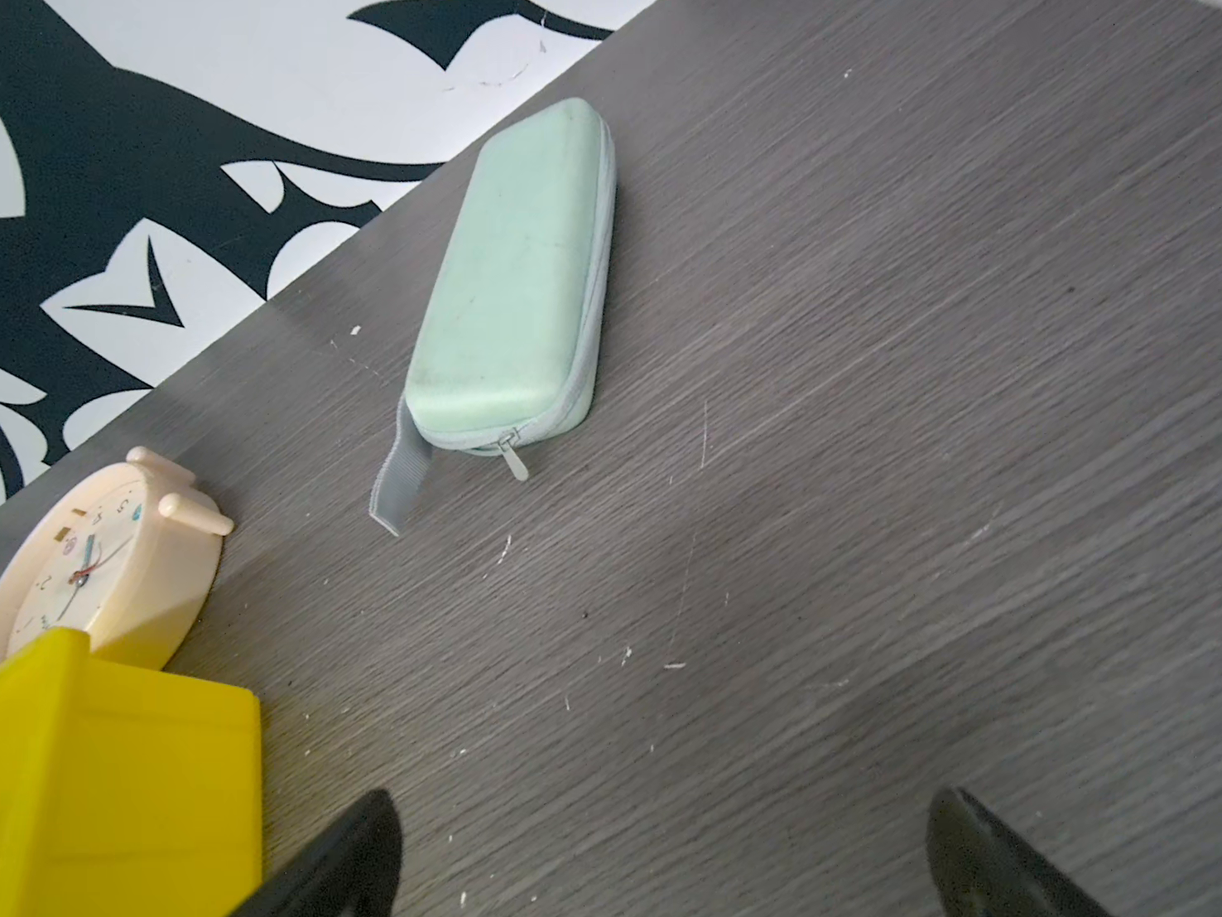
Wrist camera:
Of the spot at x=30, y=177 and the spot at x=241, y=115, the spot at x=241, y=115 is lower.
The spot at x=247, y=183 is 5 cm above the table.
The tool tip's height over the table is 7 cm.
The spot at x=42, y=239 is 9 cm above the table.
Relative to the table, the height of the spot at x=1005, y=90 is 0 cm.
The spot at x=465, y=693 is 0 cm above the table.
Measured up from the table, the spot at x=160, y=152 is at 9 cm.
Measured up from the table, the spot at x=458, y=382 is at 4 cm.
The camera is 17 cm above the table.
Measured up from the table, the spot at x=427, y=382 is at 4 cm.
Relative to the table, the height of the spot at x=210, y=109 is 9 cm.
